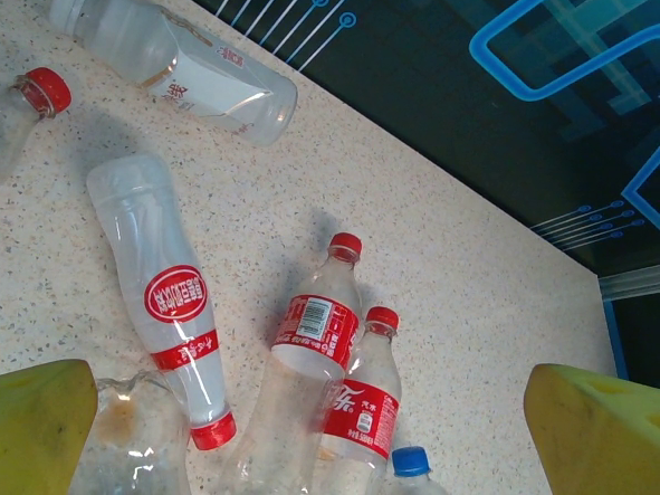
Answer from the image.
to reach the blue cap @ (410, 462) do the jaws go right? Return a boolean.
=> true
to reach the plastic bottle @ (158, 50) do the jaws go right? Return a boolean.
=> false
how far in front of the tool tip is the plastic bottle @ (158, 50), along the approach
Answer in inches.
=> around 11.2 inches
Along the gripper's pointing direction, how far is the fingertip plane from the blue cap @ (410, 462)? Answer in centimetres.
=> around 17.1 centimetres
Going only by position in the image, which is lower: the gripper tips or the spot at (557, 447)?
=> the spot at (557, 447)
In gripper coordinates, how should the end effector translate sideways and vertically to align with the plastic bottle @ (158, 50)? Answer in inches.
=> left by 4.6 inches and up by 1.7 inches
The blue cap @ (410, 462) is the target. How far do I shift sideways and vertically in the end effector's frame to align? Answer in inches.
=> right by 3.4 inches and down by 10.8 inches
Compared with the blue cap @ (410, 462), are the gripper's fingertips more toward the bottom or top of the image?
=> top
